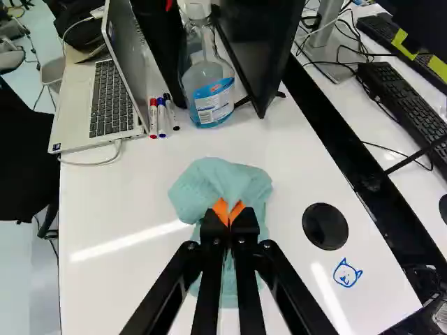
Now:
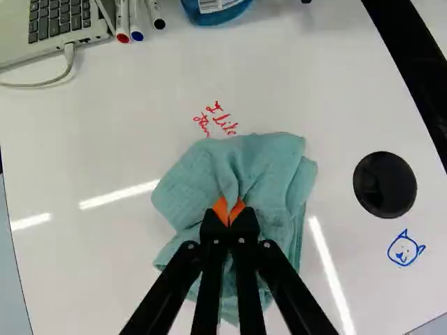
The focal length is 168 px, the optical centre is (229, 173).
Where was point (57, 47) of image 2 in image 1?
[109, 141]
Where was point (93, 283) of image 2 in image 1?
[119, 306]
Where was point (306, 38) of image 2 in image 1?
[266, 133]
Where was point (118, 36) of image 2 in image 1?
[150, 136]
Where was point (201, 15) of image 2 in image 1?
[201, 124]
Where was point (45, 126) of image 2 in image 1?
[97, 191]
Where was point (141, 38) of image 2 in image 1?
[165, 136]
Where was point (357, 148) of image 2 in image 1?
[303, 201]
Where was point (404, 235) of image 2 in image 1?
[344, 263]
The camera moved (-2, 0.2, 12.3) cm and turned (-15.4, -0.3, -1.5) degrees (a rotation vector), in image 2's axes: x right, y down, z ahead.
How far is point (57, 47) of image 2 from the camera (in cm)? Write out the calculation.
In image 1: (109, 141)
Lens distortion: too large to triangulate
Estimated depth ≈ 23.9 cm
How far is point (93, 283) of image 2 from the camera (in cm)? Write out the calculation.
In image 1: (119, 306)
Lens distortion: small
Corrected for the turn = (119, 306) rotated by (15.4, 0.3, 1.5) degrees = (134, 242)
Shift in x = 134 - 93 = 41 px
Pixels from centre = 134 - 229 = -95 px
Depth = (focal length · move right - pixels from centre · move ahead) / shift = (168 · (-2) - (-95) · 12.3) / 41 = (-336 - (-1168.5)) / 41 = 832.5 / 41 = 20.3 cm
